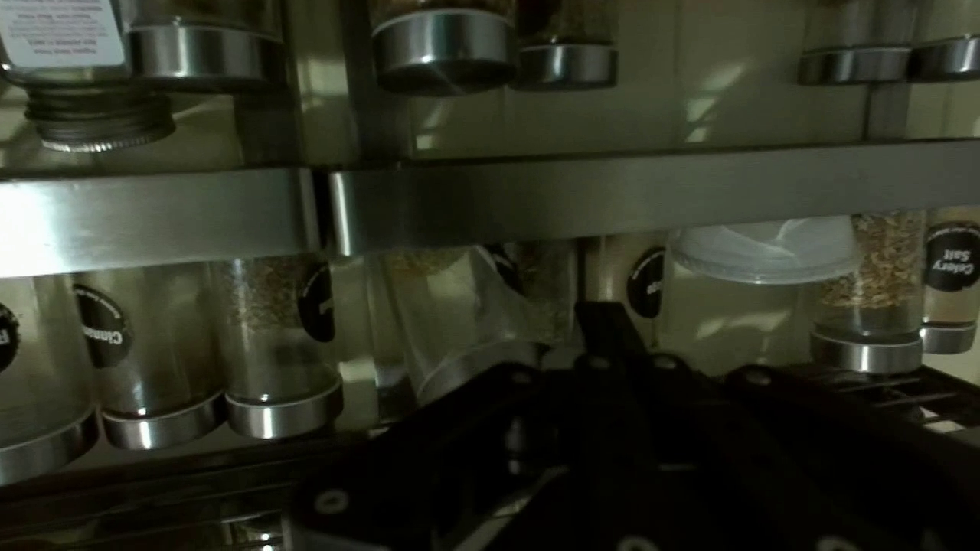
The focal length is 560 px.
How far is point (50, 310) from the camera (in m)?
0.191
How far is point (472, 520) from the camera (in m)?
0.108
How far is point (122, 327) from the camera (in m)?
0.193
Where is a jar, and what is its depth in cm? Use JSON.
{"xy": [284, 395], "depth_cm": 21.0}
